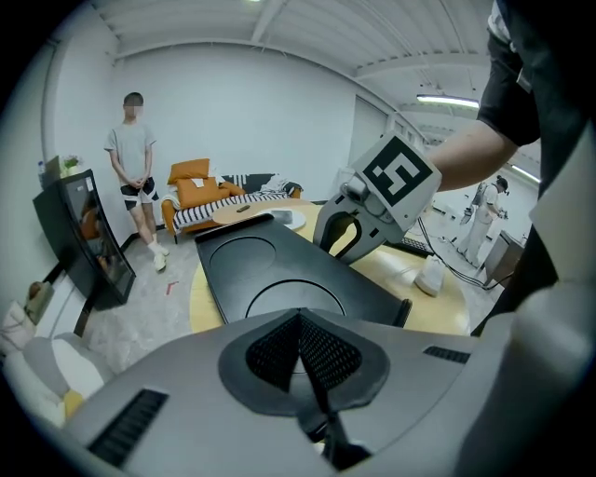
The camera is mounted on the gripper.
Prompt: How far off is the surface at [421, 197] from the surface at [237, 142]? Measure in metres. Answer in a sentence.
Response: The distance from the surface at [237, 142] to the surface at [421, 197] is 2.3m.

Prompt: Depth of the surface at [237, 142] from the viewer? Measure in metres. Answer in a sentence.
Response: The distance between the camera and the surface at [237, 142] comes out to 1.7m.

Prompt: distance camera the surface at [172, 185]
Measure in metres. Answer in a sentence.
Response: The camera depth at the surface at [172, 185] is 1.3m.

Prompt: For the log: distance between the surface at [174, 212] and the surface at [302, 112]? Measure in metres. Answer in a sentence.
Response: The straight-line distance between the surface at [174, 212] and the surface at [302, 112] is 2.4m.

